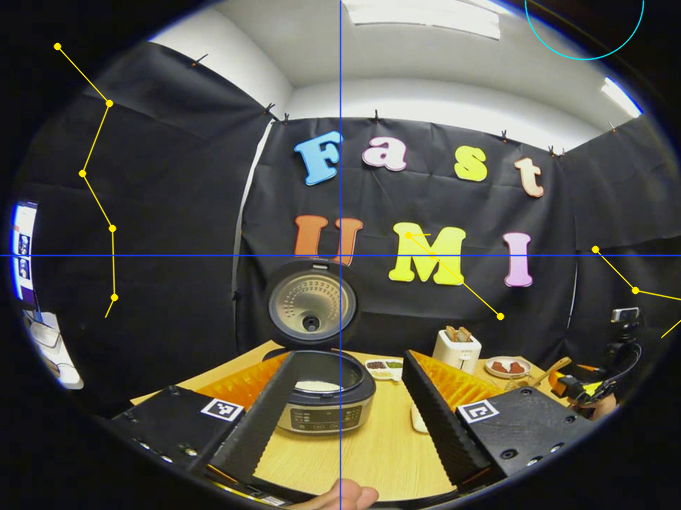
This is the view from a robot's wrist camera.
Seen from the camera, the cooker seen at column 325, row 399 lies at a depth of 28.8 centimeters.
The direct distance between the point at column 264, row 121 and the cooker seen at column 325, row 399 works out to 140.5 centimeters.
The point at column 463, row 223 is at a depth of 88.6 centimeters.
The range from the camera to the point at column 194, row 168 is 75.5 centimeters.
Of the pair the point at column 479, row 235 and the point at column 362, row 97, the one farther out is the point at column 362, row 97.
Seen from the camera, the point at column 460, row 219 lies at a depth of 89.0 centimeters.
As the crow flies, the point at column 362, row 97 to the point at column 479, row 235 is 120.8 centimeters.
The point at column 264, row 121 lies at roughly 102.5 centimeters from the camera.
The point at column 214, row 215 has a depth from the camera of 89.5 centimeters.
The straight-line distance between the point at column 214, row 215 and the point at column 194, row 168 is 26.6 centimeters.
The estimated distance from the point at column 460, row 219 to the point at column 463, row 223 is 2.4 centimeters.
